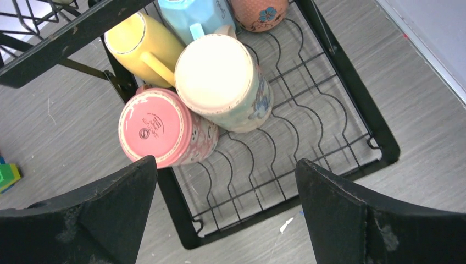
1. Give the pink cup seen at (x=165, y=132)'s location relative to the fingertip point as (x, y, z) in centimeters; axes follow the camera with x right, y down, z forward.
(-6.3, -2.1, 9.6)
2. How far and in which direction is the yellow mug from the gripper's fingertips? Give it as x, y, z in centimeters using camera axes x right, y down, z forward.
(-9.8, -12.2, 12.5)
